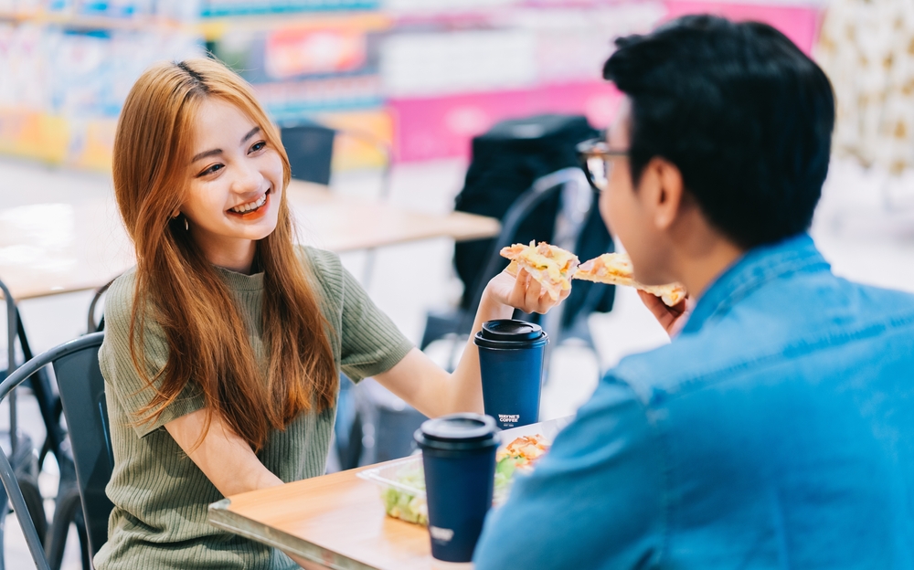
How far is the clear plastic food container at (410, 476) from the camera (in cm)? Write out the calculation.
Edge pixels: (361, 477), (572, 416)
Physical size ≈ 23.4 cm
Size in the image = √((572 − 361)² + (477 − 416)²) = 220 px
Focal length ≈ 2060 px
Distance from the camera = focal length × physical size / size in the image = 2060 × 23.4 / 220 = 219.1 cm
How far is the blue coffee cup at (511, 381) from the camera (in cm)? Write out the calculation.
Edge pixels: (510, 319), (510, 428)
Physical size ≈ 13.0 cm
Size in the image = 428 − 319 = 109 px
Distance from the camera = focal length × physical size / size in the image = 2060 × 13.0 / 109 = 245.7 cm
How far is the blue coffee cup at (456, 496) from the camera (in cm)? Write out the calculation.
Edge pixels: (448, 415), (469, 561)
Physical size ≈ 14.6 cm
Size in the image = √((469 − 448)² + (561 − 415)²) = 148 px
Distance from the camera = focal length × physical size / size in the image = 2060 × 14.6 / 148 = 203.2 cm
